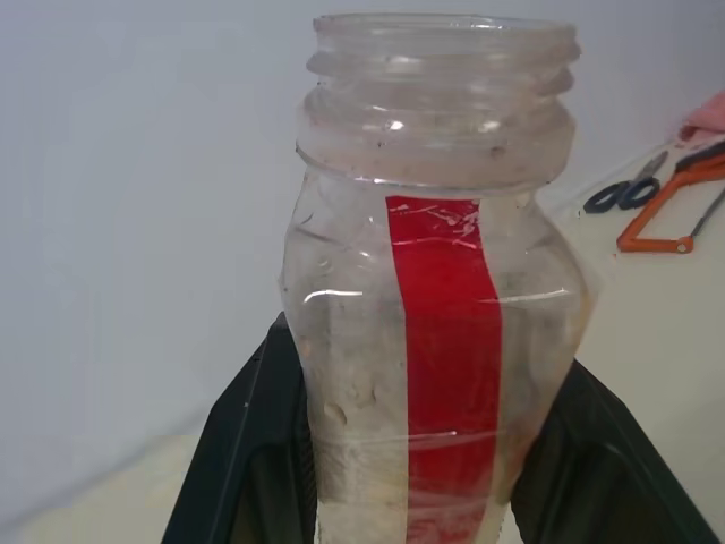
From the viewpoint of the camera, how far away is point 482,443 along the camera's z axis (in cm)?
6.4

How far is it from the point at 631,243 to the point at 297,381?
1.581ft

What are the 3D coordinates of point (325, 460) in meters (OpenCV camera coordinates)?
(-0.005, 0.028, 0.068)

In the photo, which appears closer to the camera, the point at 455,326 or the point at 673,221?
the point at 455,326

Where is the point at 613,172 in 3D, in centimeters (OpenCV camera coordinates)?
(35.7, -15.0, 62.5)

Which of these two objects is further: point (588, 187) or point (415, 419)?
point (588, 187)

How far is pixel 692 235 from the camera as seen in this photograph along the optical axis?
425 millimetres

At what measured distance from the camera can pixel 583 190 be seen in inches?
24.22

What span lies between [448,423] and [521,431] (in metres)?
0.01

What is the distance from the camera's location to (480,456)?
65 mm

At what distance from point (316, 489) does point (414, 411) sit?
2.3 cm

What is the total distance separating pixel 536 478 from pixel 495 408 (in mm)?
15

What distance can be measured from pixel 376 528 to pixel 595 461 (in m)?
0.04

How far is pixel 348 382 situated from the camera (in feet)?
0.20

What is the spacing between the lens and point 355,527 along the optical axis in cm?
7.3

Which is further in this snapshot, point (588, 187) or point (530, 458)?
point (588, 187)

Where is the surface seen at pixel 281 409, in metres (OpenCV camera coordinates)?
(-0.011, 0.018, 0.061)

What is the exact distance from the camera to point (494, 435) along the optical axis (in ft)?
0.21

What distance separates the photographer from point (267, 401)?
0.06 meters

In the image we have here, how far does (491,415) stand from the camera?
0.204 feet
